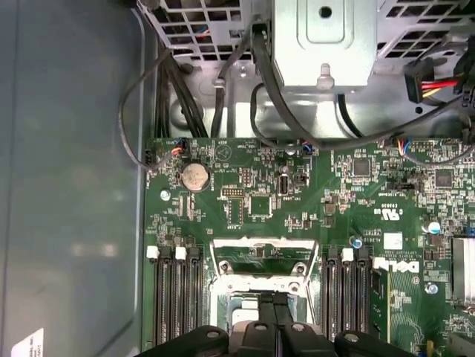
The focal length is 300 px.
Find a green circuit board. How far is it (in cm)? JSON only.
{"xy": [226, 190], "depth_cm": 22.1}
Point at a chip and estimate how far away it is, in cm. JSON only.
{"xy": [360, 163], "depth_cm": 21.5}
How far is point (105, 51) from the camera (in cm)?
16.9
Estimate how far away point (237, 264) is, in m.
0.219
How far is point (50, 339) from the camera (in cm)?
12.7
